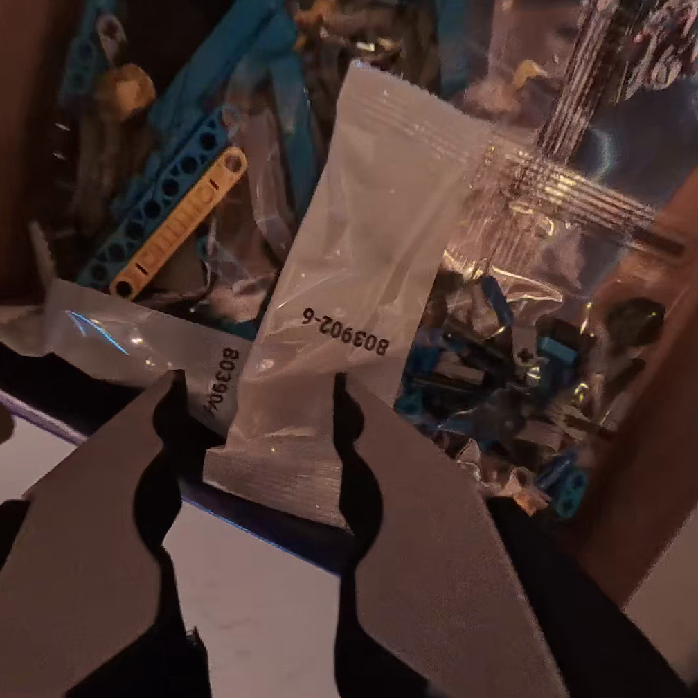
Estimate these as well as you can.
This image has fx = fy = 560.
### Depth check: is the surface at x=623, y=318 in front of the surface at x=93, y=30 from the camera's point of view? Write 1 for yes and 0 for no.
0

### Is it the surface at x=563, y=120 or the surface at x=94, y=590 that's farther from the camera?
the surface at x=563, y=120

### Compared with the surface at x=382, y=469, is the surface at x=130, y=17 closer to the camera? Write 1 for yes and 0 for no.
0

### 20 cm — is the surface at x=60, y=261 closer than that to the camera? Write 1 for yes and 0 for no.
1

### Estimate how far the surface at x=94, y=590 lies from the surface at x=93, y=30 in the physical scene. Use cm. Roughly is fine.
16 cm

